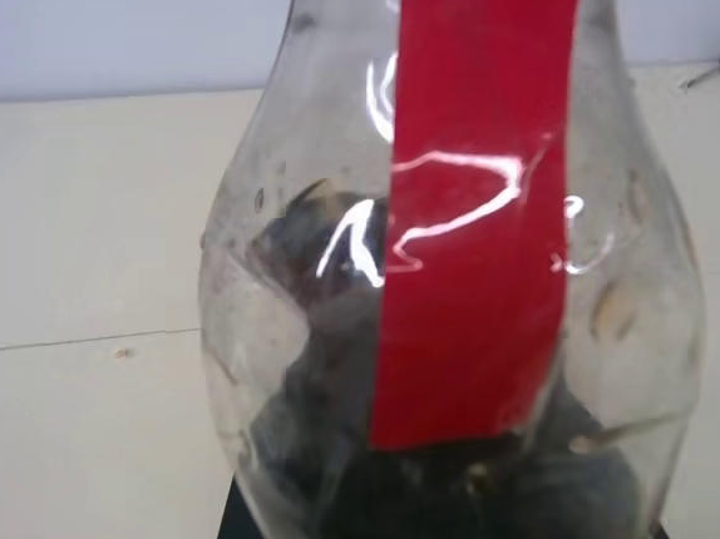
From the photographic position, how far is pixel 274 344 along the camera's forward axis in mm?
143

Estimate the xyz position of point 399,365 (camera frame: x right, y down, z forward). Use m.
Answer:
(0.008, 0.018, 0.094)

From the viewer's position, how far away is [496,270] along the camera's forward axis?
0.11 meters

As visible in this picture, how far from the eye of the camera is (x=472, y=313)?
0.328ft

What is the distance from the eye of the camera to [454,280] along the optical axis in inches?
4.11

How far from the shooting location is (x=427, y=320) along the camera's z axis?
9.8 cm

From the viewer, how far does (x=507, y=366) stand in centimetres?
9.8

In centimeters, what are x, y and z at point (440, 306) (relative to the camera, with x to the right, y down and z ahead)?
(1.6, 0.8, 10.0)

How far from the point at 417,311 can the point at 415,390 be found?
0.66 inches

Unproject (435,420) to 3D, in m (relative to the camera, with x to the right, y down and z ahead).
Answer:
(0.014, 0.027, 0.088)

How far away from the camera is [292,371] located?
0.376 feet

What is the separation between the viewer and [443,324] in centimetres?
9.8

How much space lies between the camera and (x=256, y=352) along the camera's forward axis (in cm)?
14.7
